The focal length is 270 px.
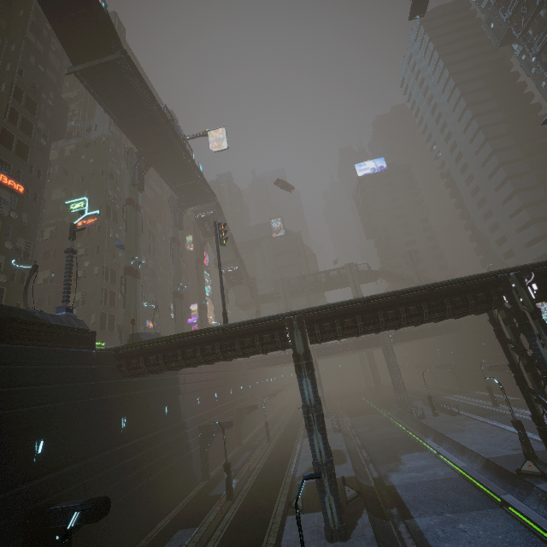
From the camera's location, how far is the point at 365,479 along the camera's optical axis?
76.2 ft

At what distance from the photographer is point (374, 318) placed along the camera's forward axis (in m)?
17.1

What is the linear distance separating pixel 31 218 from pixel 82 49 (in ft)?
54.4

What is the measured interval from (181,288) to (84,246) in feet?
44.1

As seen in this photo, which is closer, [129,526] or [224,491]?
[129,526]

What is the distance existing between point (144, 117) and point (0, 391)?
3014cm

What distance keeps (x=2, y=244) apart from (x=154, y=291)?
24657mm

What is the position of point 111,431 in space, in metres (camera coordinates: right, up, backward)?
(-10.39, -10.12, -17.55)

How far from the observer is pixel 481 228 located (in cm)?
5850

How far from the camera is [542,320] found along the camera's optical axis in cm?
1600

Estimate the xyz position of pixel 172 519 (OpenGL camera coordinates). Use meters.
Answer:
(-7.46, -18.10, -20.14)

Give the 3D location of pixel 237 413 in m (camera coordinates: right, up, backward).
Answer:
(-5.25, -20.20, -39.53)

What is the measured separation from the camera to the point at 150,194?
2092 inches

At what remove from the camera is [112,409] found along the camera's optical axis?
1798cm

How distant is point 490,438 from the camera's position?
2494 centimetres

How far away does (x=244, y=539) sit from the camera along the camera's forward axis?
52.3ft

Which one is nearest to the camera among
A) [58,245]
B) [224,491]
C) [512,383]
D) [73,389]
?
[73,389]

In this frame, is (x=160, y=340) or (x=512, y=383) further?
(x=512, y=383)

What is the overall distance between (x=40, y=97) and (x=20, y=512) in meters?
37.0

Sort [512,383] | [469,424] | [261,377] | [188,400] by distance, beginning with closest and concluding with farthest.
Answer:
[188,400], [469,424], [512,383], [261,377]

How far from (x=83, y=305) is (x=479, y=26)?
96.6 metres

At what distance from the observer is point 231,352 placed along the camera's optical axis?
18.1 metres

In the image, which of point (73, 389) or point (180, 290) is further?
point (180, 290)
